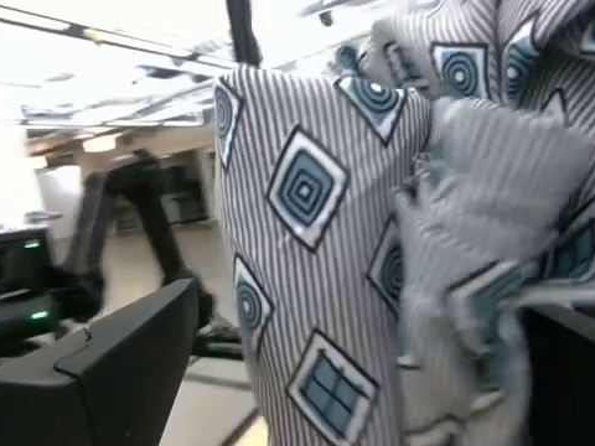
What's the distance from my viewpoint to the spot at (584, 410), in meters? Roughly 0.07m
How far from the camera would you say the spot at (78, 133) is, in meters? Roughly 4.35m
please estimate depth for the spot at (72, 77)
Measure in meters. Roughly 4.18m
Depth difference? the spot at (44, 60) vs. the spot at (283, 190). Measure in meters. Roughly 3.87m
